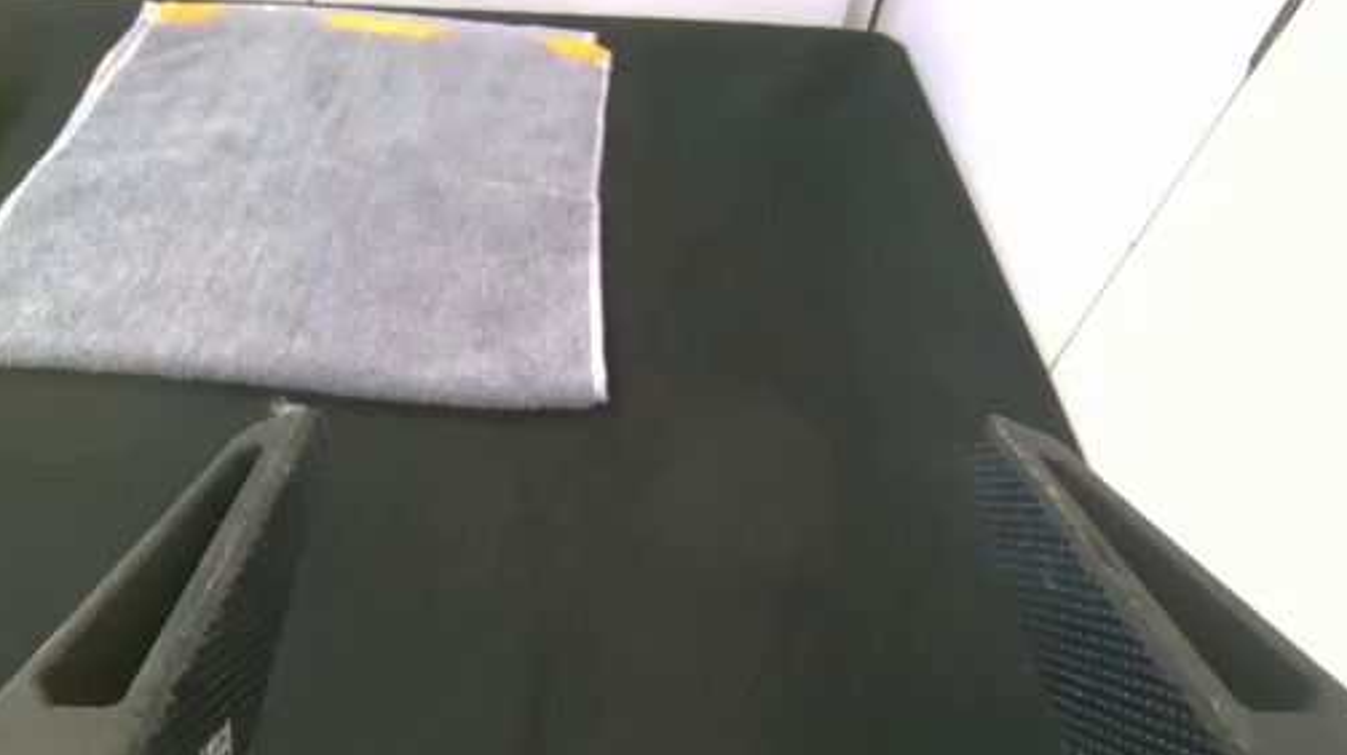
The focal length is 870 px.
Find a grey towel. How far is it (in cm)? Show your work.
Location: (301, 218)
Opposite edges: (31, 176), (597, 224)
Span in pixels = √((597 - 31)² + (224 - 176)²) = 568 px
Physical span ≈ 31.7 cm
Distance = focal length · physical span / span in pixels = 870 · 31.7 / 568 = 48.6 cm
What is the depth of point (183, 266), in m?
0.444
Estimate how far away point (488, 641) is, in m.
0.328
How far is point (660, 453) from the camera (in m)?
0.389
